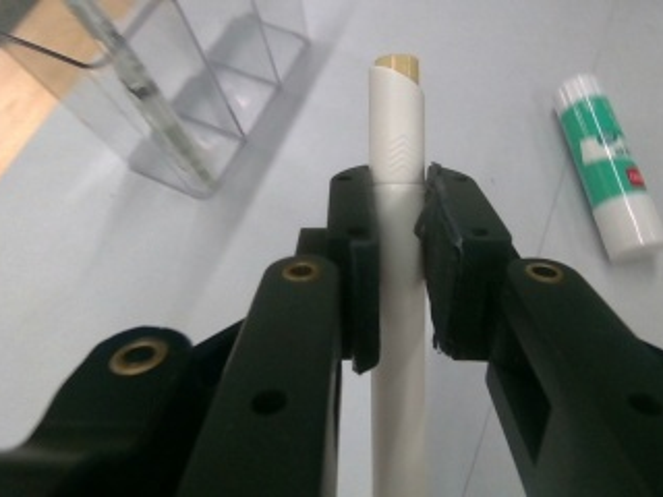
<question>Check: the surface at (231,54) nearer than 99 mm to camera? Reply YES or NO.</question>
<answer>NO</answer>
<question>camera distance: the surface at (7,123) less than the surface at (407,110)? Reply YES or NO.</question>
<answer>NO</answer>
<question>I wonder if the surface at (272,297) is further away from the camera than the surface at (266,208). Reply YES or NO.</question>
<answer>NO</answer>
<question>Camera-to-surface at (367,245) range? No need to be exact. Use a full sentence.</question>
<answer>The depth at the surface at (367,245) is 86 mm.</answer>
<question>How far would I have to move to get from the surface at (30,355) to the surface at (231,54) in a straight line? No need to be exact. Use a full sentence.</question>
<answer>The distance from the surface at (30,355) to the surface at (231,54) is 180 mm.</answer>
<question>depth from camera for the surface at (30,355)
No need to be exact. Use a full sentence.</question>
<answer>The distance from the camera to the surface at (30,355) is 237 mm.</answer>
